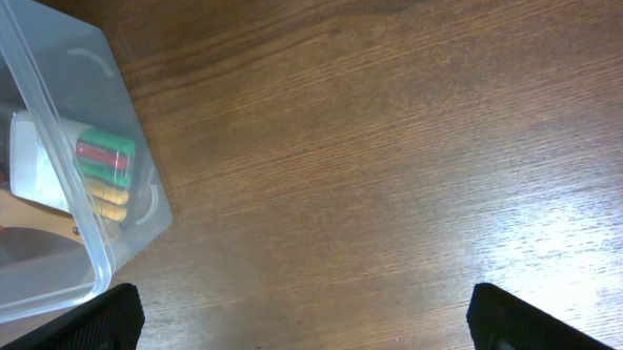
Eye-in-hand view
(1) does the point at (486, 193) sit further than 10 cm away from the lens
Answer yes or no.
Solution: yes
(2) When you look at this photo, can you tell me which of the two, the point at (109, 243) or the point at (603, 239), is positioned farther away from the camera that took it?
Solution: It's the point at (603, 239).
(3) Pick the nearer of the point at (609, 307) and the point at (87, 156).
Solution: The closer one is the point at (87, 156).
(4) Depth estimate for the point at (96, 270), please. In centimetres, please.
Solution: 18.2 cm, roughly.
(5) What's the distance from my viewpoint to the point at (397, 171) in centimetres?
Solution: The depth is 25.3 cm.
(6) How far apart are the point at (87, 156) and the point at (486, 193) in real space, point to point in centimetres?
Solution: approx 26.3 cm
